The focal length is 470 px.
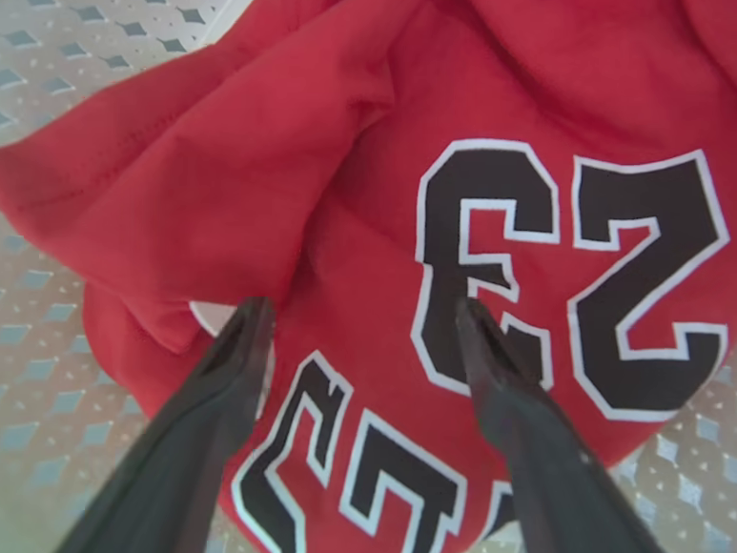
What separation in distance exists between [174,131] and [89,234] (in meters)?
0.034

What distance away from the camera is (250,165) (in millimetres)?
128

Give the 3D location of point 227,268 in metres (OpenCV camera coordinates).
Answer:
(-0.038, -0.002, 0.128)

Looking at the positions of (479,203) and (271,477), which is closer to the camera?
(271,477)

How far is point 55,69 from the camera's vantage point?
0.476 ft

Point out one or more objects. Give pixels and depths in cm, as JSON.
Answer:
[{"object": "jersey", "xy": [340, 122], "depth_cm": 12.9}]

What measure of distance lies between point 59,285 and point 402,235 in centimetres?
12.3

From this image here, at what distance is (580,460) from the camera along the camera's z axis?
6.8 cm

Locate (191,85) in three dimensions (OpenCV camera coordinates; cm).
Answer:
(-5.1, -5.6, 13.6)

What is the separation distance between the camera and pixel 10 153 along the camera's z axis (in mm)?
116

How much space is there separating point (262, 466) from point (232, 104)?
0.095m

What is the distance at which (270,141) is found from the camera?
127mm

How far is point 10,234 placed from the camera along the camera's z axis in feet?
0.498

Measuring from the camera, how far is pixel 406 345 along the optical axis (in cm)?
12.1

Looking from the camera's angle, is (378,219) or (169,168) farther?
(378,219)

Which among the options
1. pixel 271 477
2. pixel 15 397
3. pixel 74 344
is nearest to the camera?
pixel 271 477

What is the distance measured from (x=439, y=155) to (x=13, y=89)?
5.18 inches

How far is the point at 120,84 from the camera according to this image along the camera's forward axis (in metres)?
0.130
